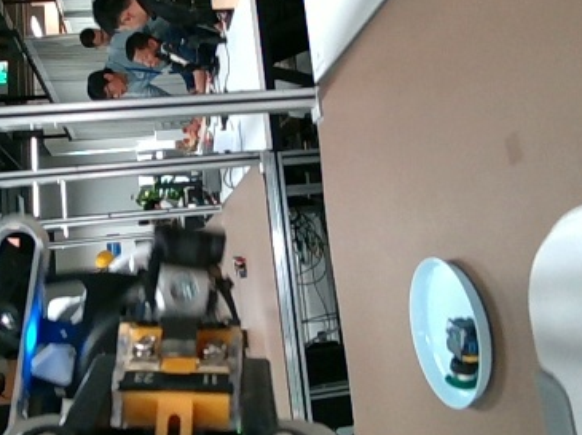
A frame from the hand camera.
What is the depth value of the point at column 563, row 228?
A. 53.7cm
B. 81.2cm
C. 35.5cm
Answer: C
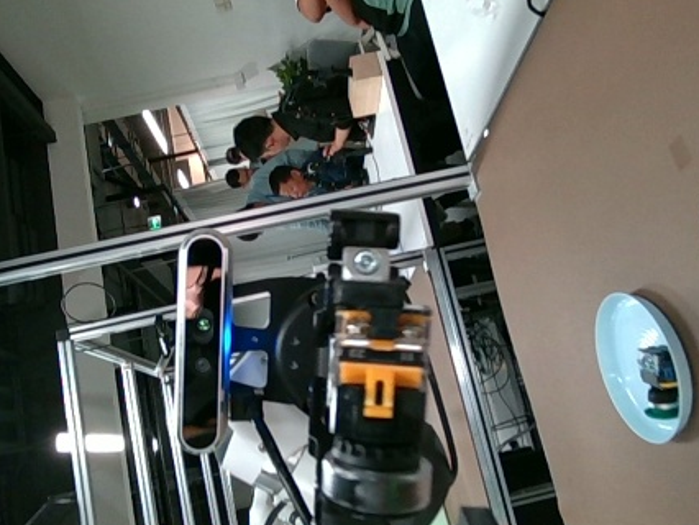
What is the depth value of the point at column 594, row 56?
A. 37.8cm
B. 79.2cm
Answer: B
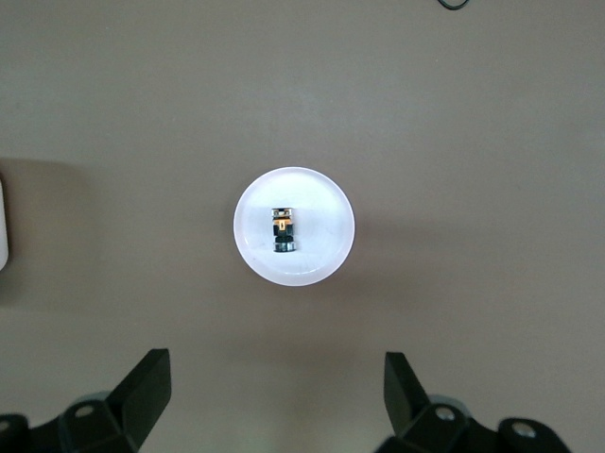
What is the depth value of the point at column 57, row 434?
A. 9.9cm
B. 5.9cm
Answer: A
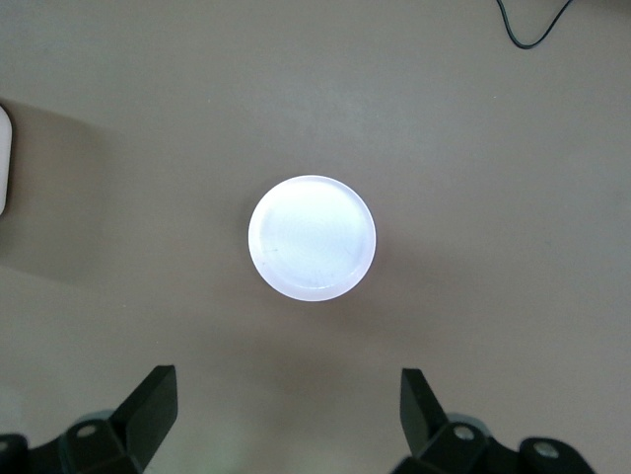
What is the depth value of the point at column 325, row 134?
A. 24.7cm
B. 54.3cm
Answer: B
